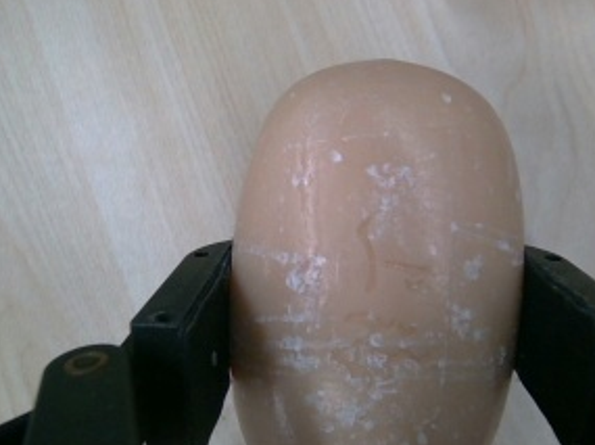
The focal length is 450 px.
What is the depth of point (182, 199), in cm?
14.5
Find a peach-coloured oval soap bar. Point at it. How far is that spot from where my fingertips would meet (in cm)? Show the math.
Where the fingertips would meet: at (360, 272), depth ≈ 11.2 cm
Peach-coloured oval soap bar: at (376, 276), depth ≈ 7.1 cm
Forward = object depth - fingertip depth = 7.1 - 11.2 = -4.1 cm
Right of the fingertips ≈ -0.1 cm
Down from the fingertips ≈ -0.2 cm
Straight-line distance = √(forward² + right² + down²) = √((-4.1)² + (-0.1)² + (-0.2)²) = 4.1 cm
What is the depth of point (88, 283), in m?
0.143
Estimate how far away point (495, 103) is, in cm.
14.8
